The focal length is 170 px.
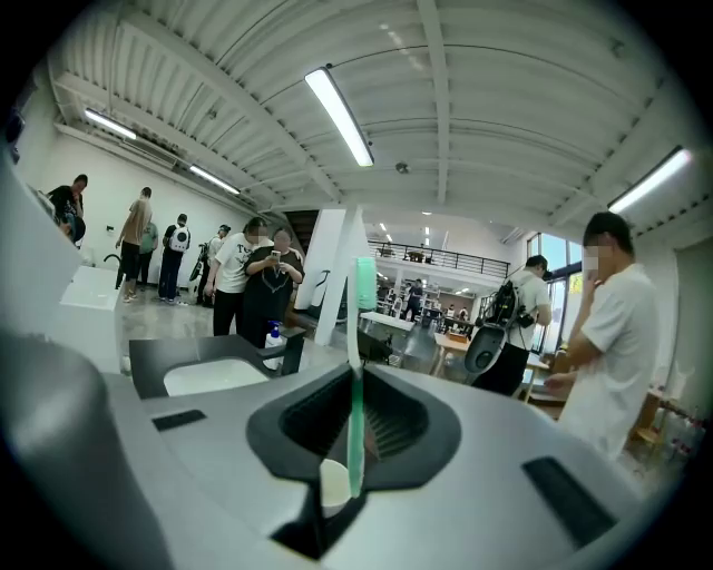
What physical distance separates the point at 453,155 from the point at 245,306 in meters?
2.612

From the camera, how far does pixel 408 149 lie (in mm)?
1516

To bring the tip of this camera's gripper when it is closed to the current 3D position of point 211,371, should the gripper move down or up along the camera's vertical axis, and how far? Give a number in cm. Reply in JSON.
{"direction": "down", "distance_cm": 21.8}

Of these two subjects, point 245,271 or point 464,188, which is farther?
point 464,188

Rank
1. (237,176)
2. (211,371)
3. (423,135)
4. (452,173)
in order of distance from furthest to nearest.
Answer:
(237,176) → (452,173) → (423,135) → (211,371)

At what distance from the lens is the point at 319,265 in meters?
3.195

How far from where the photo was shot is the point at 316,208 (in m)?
3.062

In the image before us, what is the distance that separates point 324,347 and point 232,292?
1628 millimetres

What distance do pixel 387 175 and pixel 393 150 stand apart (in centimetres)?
46.6

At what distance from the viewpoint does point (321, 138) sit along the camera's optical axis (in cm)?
159.0

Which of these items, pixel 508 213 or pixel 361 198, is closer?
pixel 508 213

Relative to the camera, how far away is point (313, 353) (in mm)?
2272

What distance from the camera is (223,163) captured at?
6.699 feet

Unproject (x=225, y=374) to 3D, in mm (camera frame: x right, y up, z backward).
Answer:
(-405, -283, -395)

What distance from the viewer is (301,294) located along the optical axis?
3.083 metres

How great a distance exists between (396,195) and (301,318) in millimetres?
2635

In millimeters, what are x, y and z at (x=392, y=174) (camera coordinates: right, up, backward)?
(465, 1454, -2003)

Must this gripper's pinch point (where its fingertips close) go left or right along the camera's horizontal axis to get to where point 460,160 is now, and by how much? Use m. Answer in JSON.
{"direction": "right", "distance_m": 1.078}

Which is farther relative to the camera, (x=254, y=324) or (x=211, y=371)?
(x=254, y=324)

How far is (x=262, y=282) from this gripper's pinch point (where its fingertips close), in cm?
155.5

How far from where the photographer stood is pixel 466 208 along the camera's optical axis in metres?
2.013

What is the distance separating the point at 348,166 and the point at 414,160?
0.902 meters

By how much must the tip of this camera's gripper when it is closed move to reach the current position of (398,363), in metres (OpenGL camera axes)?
(0.508, -0.961, -1.833)

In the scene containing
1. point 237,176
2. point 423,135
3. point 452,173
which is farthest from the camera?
point 237,176

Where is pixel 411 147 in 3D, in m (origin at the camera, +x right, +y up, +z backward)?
(0.577, 1.453, -1.474)

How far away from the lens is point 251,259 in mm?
1386

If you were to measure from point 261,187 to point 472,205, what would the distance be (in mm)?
3761
